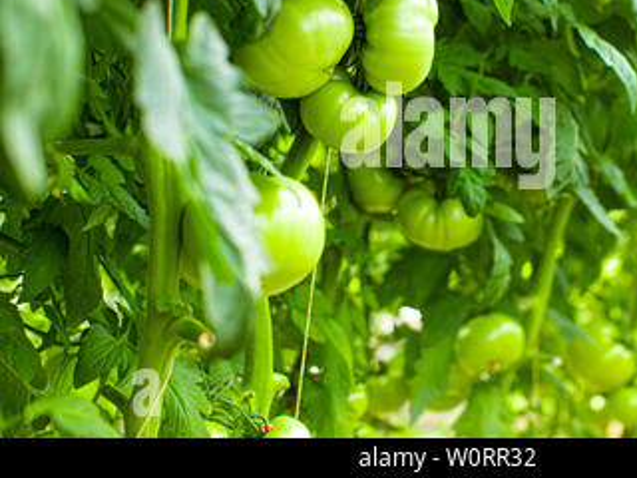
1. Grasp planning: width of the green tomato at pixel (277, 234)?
8.3 cm.
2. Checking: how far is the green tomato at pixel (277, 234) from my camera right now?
75.9 cm.
